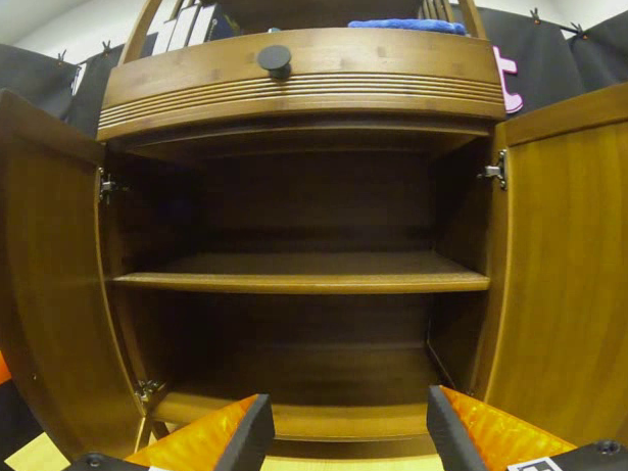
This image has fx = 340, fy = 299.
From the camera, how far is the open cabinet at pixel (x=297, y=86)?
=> 38.5 cm
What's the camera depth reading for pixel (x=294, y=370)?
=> 72.7 cm
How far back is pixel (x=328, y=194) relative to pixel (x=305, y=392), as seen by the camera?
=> 21.5 cm
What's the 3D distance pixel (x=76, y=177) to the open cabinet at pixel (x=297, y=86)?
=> 34.6 cm
